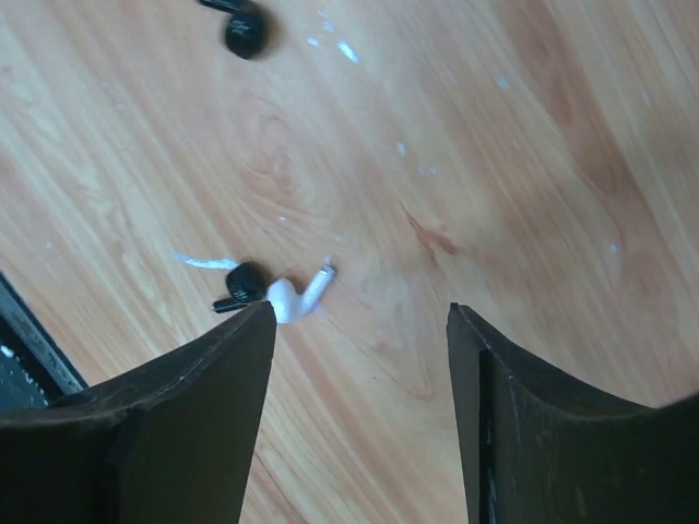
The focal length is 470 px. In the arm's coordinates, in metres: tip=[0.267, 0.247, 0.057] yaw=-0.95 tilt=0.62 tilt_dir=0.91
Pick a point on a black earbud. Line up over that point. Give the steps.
Black earbud: at (245, 27)
Where the gripper would land: (381, 275)
Error right in the picture ≈ -0.045 m
Error up in the picture ≈ 0.091 m
Picture right, in the arm's axes = (cos(yaw), sin(yaw)) = (cos(-0.95), sin(-0.95)) = (0.582, -0.813)
Picture up, in the arm's axes = (-sin(yaw), cos(yaw)) = (0.813, 0.582)
Move = error right × picture right + error up × picture up = -0.045 × (0.582, -0.813) + 0.091 × (0.813, 0.582) = (0.048, 0.090) m
Goal = tip + move = (0.267, 0.247) + (0.048, 0.090) = (0.315, 0.337) m
Distance to move = √(0.048² + 0.090²) = 0.102 m
Lined up before the move (within 0.02 m)? 0.102 ≥ 0.02, so no
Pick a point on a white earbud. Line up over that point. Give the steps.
White earbud: at (293, 305)
Where the gripper would land: (381, 275)
Error right in the picture ≈ -0.035 m
Error up in the picture ≈ -0.012 m
Picture right, in the arm's axes = (cos(yaw), sin(yaw)) = (cos(-0.95), sin(-0.95)) = (0.582, -0.813)
Picture up, in the arm's axes = (-sin(yaw), cos(yaw)) = (0.813, 0.582)
Move = error right × picture right + error up × picture up = -0.035 × (0.582, -0.813) + (-0.012) × (0.813, 0.582) = (-0.030, 0.021) m
Goal = tip + move = (0.267, 0.247) + (-0.030, 0.021) = (0.237, 0.268) m
Distance to move = √((-0.030)² + 0.021²) = 0.037 m
Lined up before the move (within 0.02 m)? 0.037 ≥ 0.02, so no
